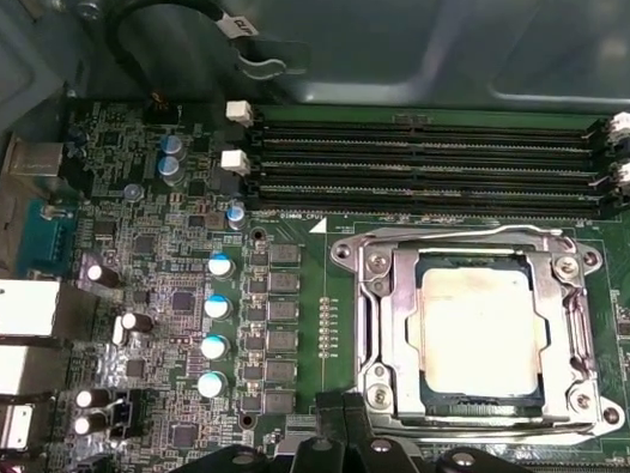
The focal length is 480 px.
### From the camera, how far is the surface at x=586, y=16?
Depth: 148 millimeters.

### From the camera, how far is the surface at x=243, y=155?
Depth: 170 millimeters.

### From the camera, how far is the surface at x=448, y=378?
Depth: 160 millimeters.

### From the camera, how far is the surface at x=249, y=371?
Depth: 166 millimeters.

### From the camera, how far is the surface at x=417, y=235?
Depth: 177 millimeters.

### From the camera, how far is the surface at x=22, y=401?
Depth: 148 millimeters.

